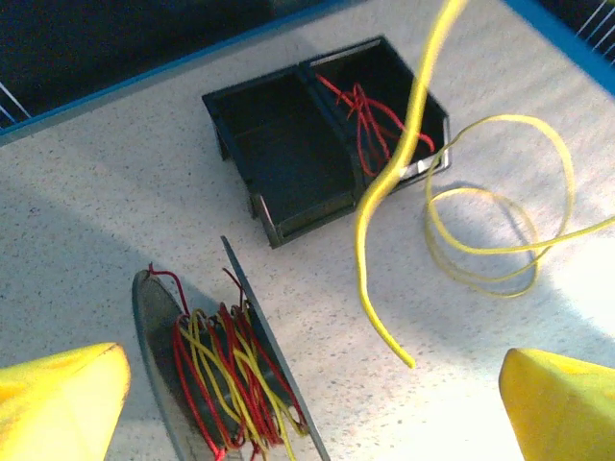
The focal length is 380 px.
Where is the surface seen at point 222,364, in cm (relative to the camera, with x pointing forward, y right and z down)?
(23.5, -5.4, 8.5)

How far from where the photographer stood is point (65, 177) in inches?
17.64

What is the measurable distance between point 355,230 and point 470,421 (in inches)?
9.00

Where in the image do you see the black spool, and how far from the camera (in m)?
(216, 370), 0.240 m

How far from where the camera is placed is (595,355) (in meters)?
0.405

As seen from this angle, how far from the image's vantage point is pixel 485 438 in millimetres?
366

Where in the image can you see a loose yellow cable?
[384, 192]

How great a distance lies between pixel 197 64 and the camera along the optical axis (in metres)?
0.532

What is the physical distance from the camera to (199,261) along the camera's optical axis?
41.8 centimetres

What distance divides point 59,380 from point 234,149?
33.4 cm

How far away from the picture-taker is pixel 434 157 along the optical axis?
440 mm

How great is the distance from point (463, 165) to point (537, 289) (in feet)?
0.579

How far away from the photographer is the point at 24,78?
450 mm

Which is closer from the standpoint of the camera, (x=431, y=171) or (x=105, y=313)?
(x=105, y=313)

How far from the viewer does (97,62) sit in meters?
0.485

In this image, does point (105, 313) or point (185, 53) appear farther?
point (185, 53)

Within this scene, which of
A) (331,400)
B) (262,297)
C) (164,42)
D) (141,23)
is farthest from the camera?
(164,42)

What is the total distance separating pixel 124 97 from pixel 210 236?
0.242 metres

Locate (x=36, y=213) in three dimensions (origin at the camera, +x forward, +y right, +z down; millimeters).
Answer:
(427, -313, -19)
